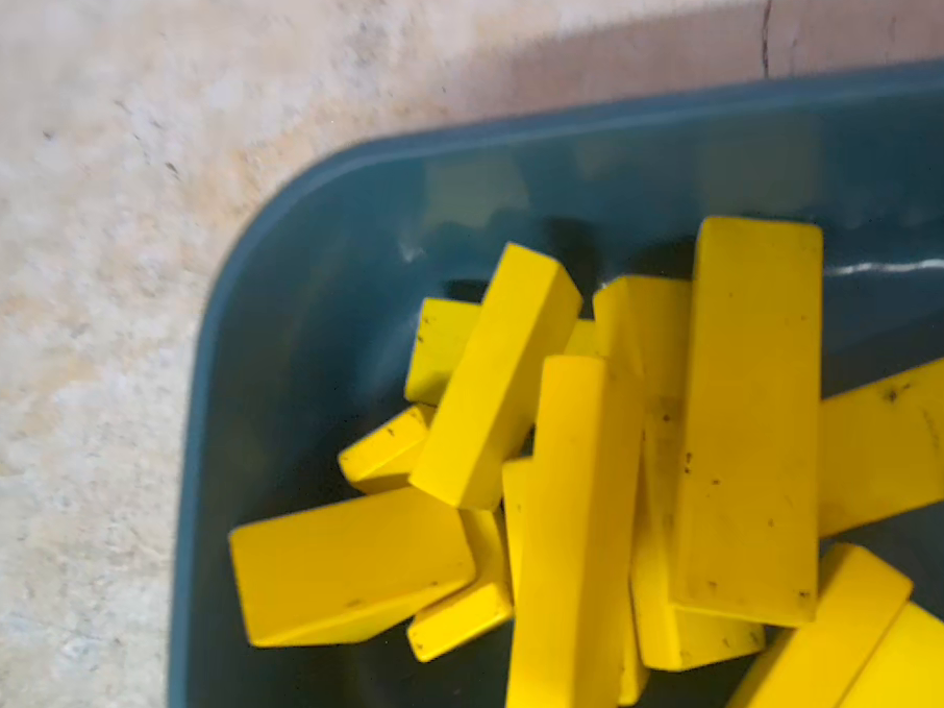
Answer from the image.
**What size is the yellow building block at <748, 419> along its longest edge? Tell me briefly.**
It's about 88 mm long.

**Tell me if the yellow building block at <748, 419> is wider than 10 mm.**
yes

